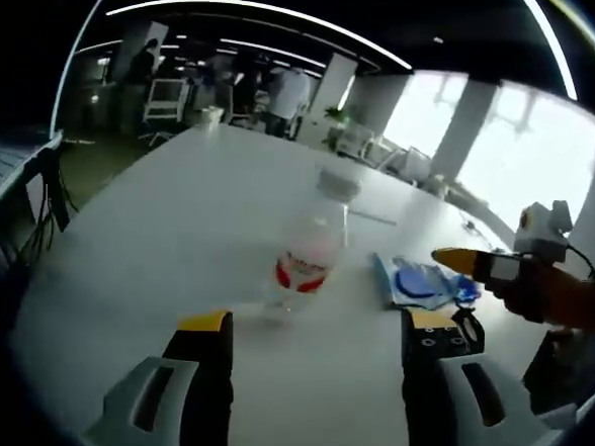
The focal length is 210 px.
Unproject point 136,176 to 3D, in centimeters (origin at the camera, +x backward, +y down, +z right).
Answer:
(-35.8, -9.8, -34.9)

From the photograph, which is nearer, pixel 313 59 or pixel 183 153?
pixel 183 153

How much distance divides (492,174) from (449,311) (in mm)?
2552

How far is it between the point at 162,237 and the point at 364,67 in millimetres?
6404

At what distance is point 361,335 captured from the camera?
9.63 inches

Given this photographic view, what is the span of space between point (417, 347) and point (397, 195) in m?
0.892

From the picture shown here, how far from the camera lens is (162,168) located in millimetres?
420

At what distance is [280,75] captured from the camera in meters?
2.039

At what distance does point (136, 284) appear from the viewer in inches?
7.62

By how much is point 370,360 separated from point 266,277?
17.5cm

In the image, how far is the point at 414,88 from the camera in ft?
10.605

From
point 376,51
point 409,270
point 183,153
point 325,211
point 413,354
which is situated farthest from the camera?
point 376,51

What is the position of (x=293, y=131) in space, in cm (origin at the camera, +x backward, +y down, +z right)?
(-292.2, -131.6, -6.3)

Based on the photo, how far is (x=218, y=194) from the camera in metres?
0.409

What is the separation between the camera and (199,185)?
412 millimetres

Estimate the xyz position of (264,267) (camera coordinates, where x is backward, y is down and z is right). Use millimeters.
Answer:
(-295, 62, -46)

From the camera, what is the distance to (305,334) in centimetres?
22.6

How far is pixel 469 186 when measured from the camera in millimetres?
2065

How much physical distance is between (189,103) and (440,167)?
171.50 inches

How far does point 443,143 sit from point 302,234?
3.432 m

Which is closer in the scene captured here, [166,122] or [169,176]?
[169,176]

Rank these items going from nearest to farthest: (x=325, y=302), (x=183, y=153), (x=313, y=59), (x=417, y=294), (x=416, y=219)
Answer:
(x=325, y=302)
(x=417, y=294)
(x=183, y=153)
(x=416, y=219)
(x=313, y=59)

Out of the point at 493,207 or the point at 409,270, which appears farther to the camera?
the point at 493,207
